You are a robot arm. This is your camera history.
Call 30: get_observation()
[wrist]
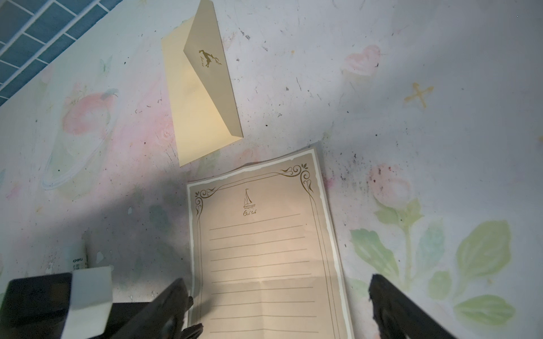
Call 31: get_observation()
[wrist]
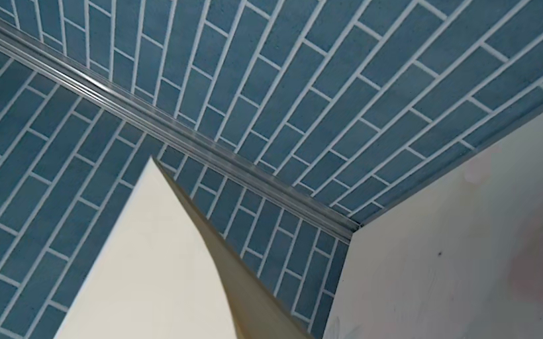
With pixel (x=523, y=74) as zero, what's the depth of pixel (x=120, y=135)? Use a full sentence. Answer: Along the viewing axis, pixel (x=120, y=135) lies beyond pixel (x=523, y=74) by 29.7 centimeters.
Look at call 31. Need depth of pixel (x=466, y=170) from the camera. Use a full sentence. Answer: The scene depth at pixel (x=466, y=170) is 56.7 centimeters.
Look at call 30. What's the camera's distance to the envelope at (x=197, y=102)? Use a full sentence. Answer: In camera coordinates, the envelope at (x=197, y=102) has a depth of 29.0 centimeters.
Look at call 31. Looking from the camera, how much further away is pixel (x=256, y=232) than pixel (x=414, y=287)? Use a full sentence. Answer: Compared with pixel (x=414, y=287), pixel (x=256, y=232) is farther from the lens by 28.1 centimeters.
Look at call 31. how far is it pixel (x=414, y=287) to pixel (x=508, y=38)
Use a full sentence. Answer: The Euclidean distance from pixel (x=414, y=287) to pixel (x=508, y=38) measures 27.7 centimeters.
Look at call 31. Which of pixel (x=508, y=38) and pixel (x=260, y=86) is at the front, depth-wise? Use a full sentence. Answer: Of the two, pixel (x=508, y=38) and pixel (x=260, y=86), the one nearest the camera is pixel (x=508, y=38).
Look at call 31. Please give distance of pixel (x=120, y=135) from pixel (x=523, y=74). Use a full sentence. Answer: Pixel (x=120, y=135) and pixel (x=523, y=74) sit about 62.5 centimeters from each other.
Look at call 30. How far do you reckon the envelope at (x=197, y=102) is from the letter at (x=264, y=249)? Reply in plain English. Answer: Straight-line distance, the envelope at (x=197, y=102) to the letter at (x=264, y=249): 22.4 centimeters.
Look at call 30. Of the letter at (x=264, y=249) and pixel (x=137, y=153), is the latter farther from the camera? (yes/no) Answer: Yes.
